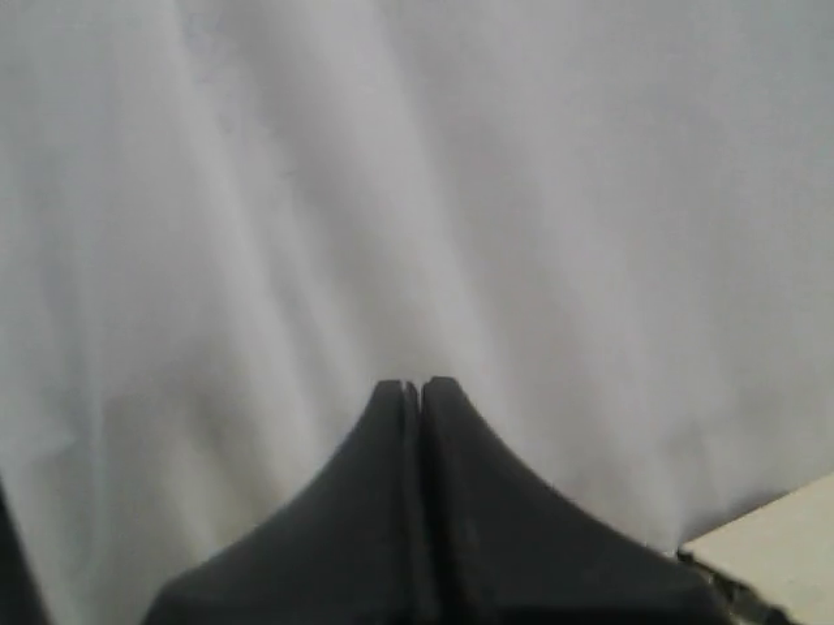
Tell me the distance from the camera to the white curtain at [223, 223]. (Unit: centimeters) Roughly 50.9 cm.
